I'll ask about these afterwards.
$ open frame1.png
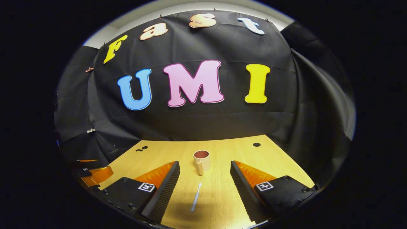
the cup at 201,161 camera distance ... 40.3cm
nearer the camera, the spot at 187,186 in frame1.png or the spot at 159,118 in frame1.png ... the spot at 187,186 in frame1.png
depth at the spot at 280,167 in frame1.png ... 33.0cm
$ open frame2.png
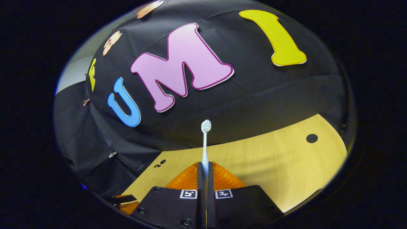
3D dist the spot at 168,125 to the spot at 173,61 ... 33.8cm
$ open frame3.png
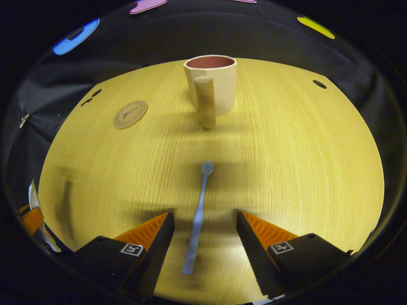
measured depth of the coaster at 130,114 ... 25.8cm
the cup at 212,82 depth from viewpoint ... 13.2cm
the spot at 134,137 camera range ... 22.4cm
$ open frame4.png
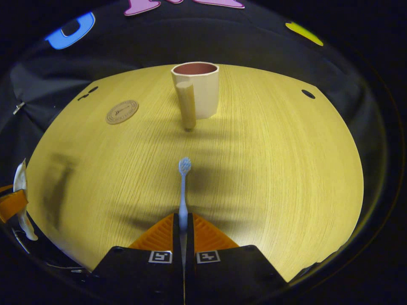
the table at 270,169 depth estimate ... 19.0cm
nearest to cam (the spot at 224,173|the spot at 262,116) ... the spot at 224,173
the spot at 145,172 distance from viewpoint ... 18.9cm
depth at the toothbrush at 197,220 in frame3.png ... 14.6cm
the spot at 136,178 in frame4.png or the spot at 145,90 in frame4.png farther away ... the spot at 145,90 in frame4.png
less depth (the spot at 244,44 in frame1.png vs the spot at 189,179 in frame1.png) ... the spot at 189,179 in frame1.png
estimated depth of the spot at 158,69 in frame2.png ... 31.6cm
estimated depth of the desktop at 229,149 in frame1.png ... 60.4cm
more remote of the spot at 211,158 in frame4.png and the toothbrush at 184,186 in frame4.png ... the spot at 211,158 in frame4.png
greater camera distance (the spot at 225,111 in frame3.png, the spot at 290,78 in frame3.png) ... the spot at 290,78 in frame3.png
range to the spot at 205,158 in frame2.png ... 13.5cm
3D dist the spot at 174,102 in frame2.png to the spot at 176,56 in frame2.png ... 20.4cm
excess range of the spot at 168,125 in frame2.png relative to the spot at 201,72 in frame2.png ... 18.5cm
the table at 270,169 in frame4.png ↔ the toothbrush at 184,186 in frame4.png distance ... 13.0cm
